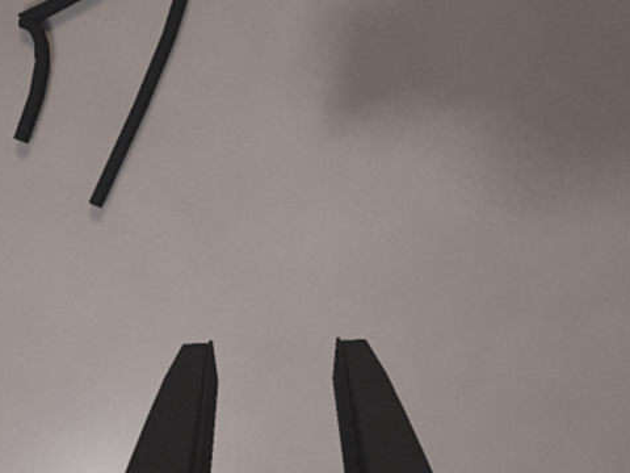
### Would you say pixel (x=323, y=181) sits under 30 cm away from the camera? (yes/no)
Yes.

### How far back from the lens is pixel (x=520, y=326), in cm? A rough figure will do.
Estimated at 20 cm.

### How far apart are pixel (x=520, y=326) and pixel (x=8, y=224) in real space, point to point, in cm? A rough figure will do.
~20 cm

### distance from camera to pixel (x=555, y=258), in cm? A rough figure will do.
Estimated at 20 cm.

### please estimate depth for pixel (x=106, y=263)
[cm] A rough figure will do.
Looks like 18 cm.

### What's the z-distance of pixel (x=8, y=224) from the camera, in cm? A rough figure will do.
Roughly 18 cm from the viewpoint.

